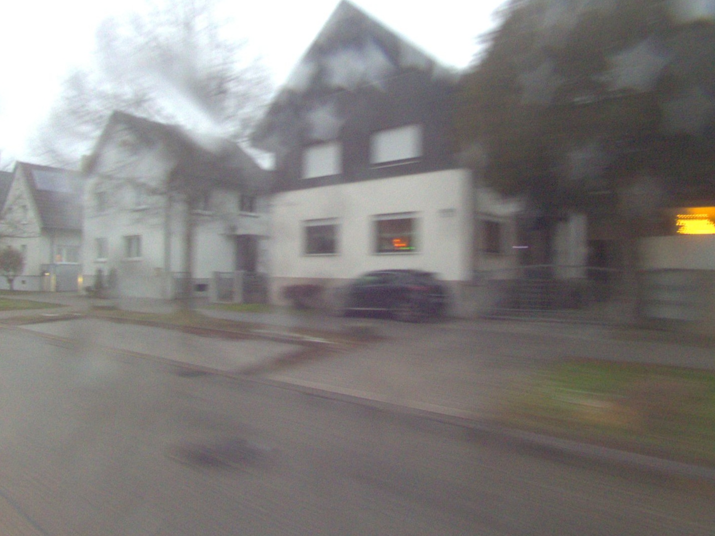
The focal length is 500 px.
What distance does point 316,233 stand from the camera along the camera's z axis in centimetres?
1924

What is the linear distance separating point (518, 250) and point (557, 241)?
4.43 ft

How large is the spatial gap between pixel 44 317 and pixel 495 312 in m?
15.4

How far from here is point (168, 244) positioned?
962 inches

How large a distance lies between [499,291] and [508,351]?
7992mm

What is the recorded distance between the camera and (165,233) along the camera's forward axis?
2432cm

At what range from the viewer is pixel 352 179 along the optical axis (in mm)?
17580

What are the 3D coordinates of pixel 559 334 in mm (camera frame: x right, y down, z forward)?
(4551, 1473, 11892)

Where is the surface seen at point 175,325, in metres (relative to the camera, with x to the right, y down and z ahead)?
(-4.95, 1.51, 13.20)

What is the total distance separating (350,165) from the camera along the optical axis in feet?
57.8

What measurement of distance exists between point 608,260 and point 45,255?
35.0 metres

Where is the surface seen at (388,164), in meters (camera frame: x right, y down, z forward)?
(1.01, -3.39, 16.96)

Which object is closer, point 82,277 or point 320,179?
point 320,179

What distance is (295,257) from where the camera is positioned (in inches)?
753

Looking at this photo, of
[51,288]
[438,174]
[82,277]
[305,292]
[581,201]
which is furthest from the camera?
[82,277]

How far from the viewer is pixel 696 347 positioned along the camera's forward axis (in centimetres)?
1027

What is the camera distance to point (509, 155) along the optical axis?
32.4 feet

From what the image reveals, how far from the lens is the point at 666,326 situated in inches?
483

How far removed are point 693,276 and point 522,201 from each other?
414cm

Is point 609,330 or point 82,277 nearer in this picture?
point 609,330

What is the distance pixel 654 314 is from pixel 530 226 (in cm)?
729

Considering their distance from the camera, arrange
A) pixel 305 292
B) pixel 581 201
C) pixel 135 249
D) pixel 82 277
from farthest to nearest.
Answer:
pixel 82 277
pixel 135 249
pixel 305 292
pixel 581 201

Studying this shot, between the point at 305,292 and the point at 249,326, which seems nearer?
the point at 249,326
